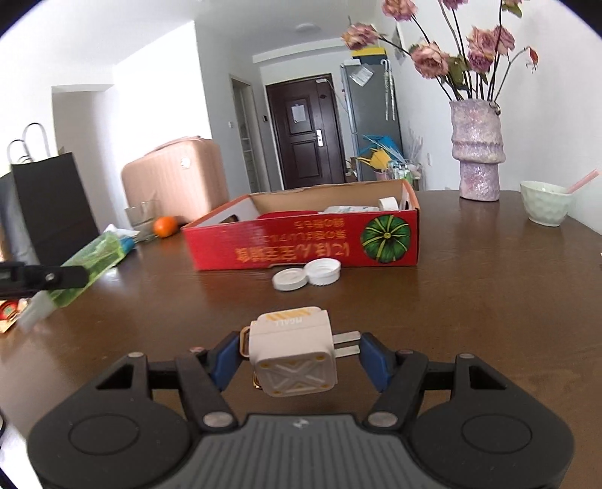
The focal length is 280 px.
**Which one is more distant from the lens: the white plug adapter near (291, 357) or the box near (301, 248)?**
The box is farther.

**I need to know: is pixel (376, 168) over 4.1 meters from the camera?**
No

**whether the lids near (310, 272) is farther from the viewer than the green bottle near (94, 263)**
Yes

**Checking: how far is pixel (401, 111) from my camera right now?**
That's 243.8 centimeters.

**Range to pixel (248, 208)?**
Pixel (248, 208) sits about 55.8 centimeters away.

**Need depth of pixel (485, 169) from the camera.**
50.6 centimeters, roughly.

